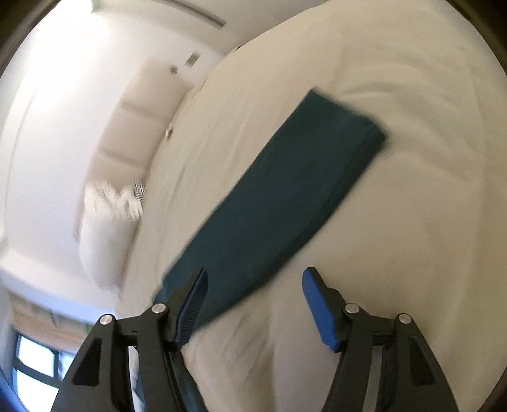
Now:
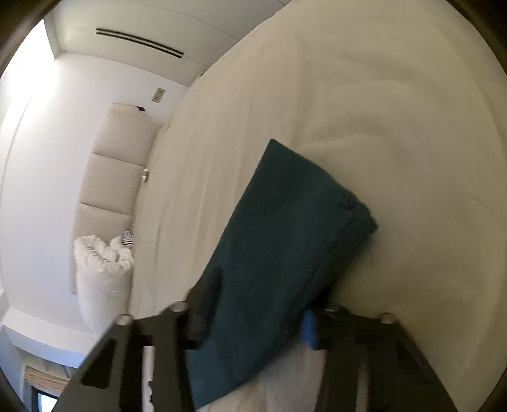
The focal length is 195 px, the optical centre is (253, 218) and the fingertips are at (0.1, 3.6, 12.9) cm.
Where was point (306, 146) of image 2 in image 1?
[339, 95]
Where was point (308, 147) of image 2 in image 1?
[340, 96]
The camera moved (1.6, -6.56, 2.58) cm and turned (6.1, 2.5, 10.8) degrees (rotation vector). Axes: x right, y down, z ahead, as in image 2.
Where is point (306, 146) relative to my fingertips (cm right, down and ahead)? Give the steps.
In image 1: (339, 95)
Lens distortion: too large to triangulate
Estimated depth ≈ 15.7 cm
Right of the camera ≈ 4.6 cm
Down from the camera ≈ -6.3 cm
Offset = (right, down, depth) - fingertips = (4.6, -6.3, 15.7) - (0.1, 3.6, 12.9) = (4.5, -9.9, 2.8) cm
Between the fingers? no
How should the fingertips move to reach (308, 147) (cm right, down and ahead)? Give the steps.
In image 1: (340, 96)
Lens distortion: too large to triangulate
Estimated depth ≈ 15.5 cm
Right of the camera ≈ 4.7 cm
Down from the camera ≈ -6.1 cm
Offset = (right, down, depth) - fingertips = (4.7, -6.1, 15.5) - (0.1, 3.6, 12.9) = (4.6, -9.7, 2.6) cm
Between the fingers? no
